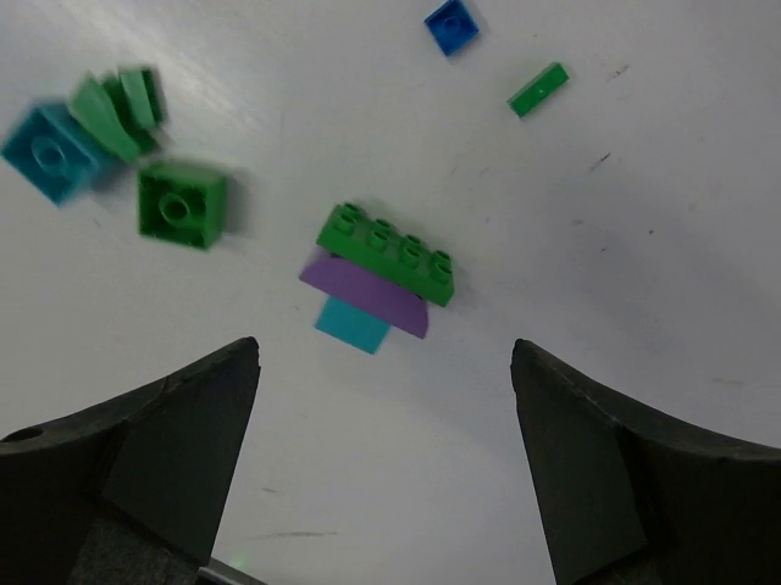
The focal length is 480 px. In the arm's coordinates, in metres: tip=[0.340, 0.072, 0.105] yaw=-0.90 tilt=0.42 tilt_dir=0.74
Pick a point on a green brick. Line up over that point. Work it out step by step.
Green brick: pixel (372, 244)
Where the gripper would land: (394, 268)
Error right in the picture ~ -0.010 m
Error up in the picture ~ 0.009 m
Picture right, in the arm's axes = (cos(yaw), sin(yaw)) = (cos(-0.90), sin(-0.90)) = (0.622, -0.783)
Picture up, in the arm's axes = (-sin(yaw), cos(yaw)) = (0.783, 0.622)
Move = error right * picture right + error up * picture up = -0.010 * (0.622, -0.783) + 0.009 * (0.783, 0.622) = (0.001, 0.013) m
New position = tip + move = (0.340, 0.072) + (0.001, 0.013) = (0.341, 0.085) m
Length of the move = sqrt(0.001**2 + 0.013**2) = 0.013 m
Already lined up (within 0.02 m)? 0.013 < 0.02, so yes
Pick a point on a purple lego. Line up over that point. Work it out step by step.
Purple lego: pixel (334, 274)
Where the gripper would land: (394, 268)
Error right in the picture ~ -0.026 m
Error up in the picture ~ -0.004 m
Picture right, in the arm's axes = (cos(yaw), sin(yaw)) = (cos(-0.90), sin(-0.90)) = (0.622, -0.783)
Picture up, in the arm's axes = (-sin(yaw), cos(yaw)) = (0.783, 0.622)
Move = error right * picture right + error up * picture up = -0.026 * (0.622, -0.783) + (-0.004) * (0.783, 0.622) = (-0.019, 0.018) m
New position = tip + move = (0.340, 0.072) + (-0.019, 0.018) = (0.321, 0.090) m
Length of the move = sqrt((-0.019)**2 + 0.018**2) = 0.026 m
Already lined up (within 0.02 m)? 0.026 >= 0.02, so no
